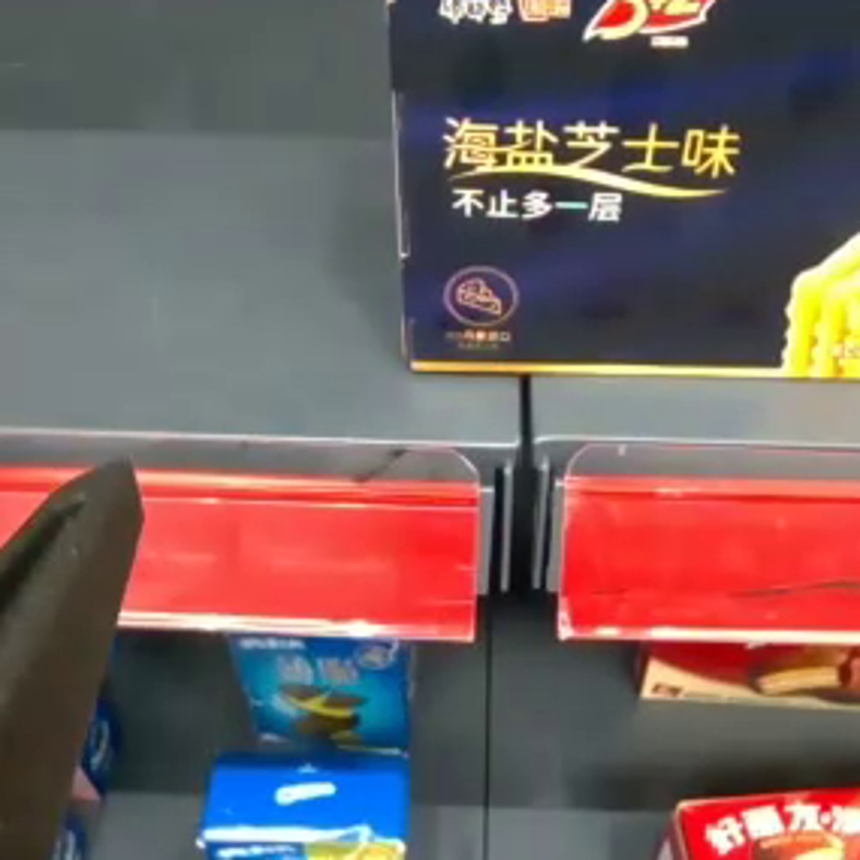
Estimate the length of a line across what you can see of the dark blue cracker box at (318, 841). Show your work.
Real size ~ 10.0 cm
Edge pixels: (200, 841), (405, 841)
Size in pixels = 405 - 200 = 205 px
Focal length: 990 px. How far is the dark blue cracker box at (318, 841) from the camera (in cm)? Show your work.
Depth = focal length * real size / size in pixels = 990 * 10.0 / 205 = 48.3 cm
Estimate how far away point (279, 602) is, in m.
0.24
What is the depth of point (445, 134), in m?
0.20
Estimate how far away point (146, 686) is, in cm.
67.0
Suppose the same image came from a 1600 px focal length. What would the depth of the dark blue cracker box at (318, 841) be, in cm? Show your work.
Depth = focal length * real size / size in pixels = 1600 * 10.0 / 205 = 78.0 cm
